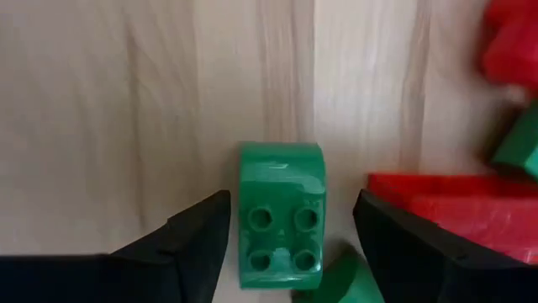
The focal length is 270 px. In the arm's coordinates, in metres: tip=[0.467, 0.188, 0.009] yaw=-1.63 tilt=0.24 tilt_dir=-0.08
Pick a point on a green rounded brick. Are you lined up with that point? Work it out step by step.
Green rounded brick: pixel (282, 214)
Going straight down, the gripper lands at: (295, 199)
Error right in the picture ≈ -0.006 m
Error up in the picture ≈ 0.000 m
Picture right, in the arm's axes = (cos(yaw), sin(yaw)) = (cos(-1.63), sin(-1.63)) = (-0.059, -0.998)
Picture up, in the arm's axes = (-sin(yaw), cos(yaw)) = (0.998, -0.059)
Move = error right × picture right + error up × picture up = -0.006 × (-0.059, -0.998) + 0.000 × (0.998, -0.059) = (0.000, 0.006) m
New position = tip + move = (0.467, 0.188) + (0.000, 0.006) = (0.467, 0.194) m
Length of the move = √(0.000² + 0.006²) = 0.006 m
Lined up (within 0.02 m)? 0.006 < 0.02, so yes
